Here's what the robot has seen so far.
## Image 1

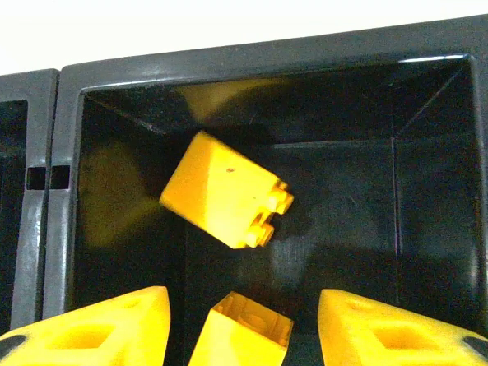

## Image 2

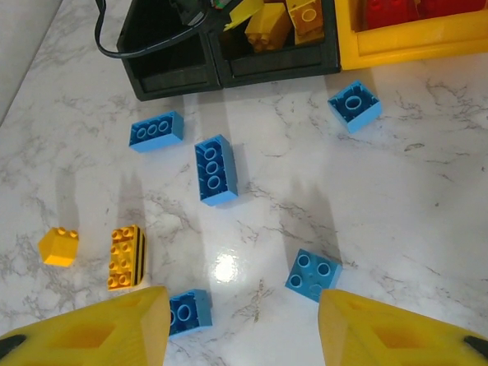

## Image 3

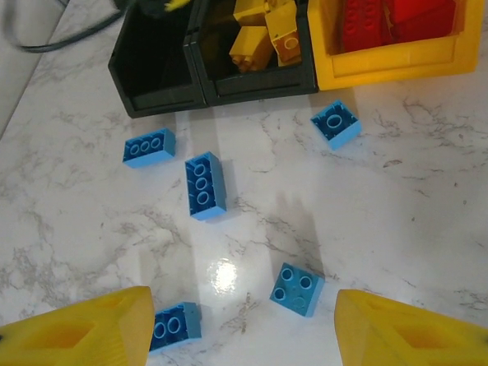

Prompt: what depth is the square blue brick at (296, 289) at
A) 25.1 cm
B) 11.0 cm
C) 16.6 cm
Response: A

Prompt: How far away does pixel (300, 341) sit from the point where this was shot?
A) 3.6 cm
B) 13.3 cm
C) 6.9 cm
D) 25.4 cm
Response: D

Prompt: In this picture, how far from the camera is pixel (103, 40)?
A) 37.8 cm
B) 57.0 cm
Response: B

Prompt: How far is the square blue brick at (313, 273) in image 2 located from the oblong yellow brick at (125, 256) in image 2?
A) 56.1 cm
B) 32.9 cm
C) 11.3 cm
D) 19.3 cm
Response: D

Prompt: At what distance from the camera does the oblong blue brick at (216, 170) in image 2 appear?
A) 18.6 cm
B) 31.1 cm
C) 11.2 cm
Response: B

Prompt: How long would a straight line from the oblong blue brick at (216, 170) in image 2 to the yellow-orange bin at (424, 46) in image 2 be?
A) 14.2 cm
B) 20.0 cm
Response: B

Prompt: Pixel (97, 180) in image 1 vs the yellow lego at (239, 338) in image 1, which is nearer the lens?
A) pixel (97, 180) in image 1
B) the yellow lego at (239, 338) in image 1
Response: A

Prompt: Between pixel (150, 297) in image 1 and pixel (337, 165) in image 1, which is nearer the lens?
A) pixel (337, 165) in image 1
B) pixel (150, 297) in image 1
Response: B

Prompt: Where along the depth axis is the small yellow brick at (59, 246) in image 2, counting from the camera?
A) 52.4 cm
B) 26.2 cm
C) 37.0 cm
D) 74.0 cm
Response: C

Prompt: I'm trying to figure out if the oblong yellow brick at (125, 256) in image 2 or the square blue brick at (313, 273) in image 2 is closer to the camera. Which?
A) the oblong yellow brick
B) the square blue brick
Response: B

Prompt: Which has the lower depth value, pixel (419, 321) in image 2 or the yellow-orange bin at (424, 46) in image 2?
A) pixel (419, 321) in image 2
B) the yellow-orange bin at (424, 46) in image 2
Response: A

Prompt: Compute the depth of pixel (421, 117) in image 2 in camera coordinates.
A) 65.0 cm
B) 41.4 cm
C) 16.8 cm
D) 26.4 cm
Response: D

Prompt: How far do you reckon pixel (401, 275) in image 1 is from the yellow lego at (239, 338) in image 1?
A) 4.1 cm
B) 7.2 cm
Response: B

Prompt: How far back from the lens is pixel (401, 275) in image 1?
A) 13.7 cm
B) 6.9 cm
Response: A

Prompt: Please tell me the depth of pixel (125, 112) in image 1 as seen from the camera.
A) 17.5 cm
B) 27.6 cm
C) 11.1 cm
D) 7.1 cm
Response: C

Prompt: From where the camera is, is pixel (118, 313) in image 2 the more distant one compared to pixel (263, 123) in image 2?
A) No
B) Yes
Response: A

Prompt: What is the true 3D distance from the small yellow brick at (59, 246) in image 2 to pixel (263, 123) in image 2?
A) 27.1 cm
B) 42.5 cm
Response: A

